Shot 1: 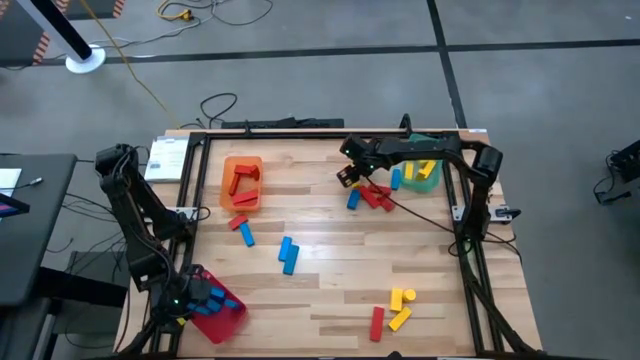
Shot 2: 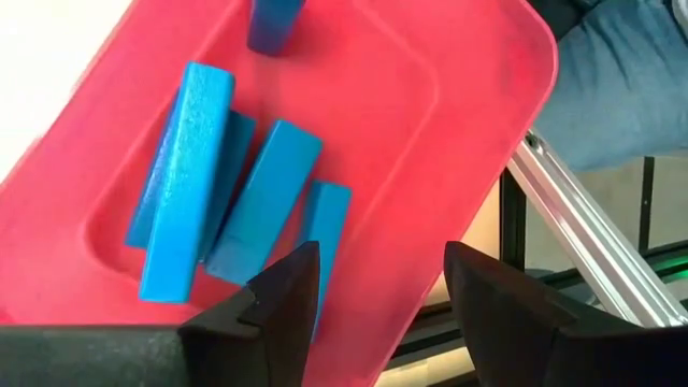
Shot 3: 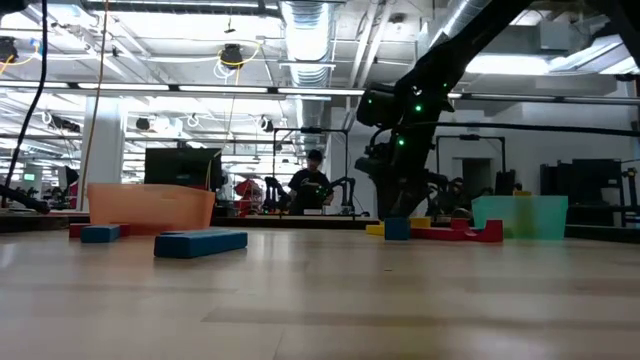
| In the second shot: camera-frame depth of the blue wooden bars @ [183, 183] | 4.1 in |
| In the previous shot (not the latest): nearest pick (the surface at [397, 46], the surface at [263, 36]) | the surface at [263, 36] |
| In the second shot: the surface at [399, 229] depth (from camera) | 6.4 in |
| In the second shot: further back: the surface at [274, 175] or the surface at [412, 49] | the surface at [412, 49] |
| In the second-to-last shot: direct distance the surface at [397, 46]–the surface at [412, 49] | 0.3 in |
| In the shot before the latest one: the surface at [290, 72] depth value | 6.5 in |
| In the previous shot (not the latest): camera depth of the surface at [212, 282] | 6.5 in |
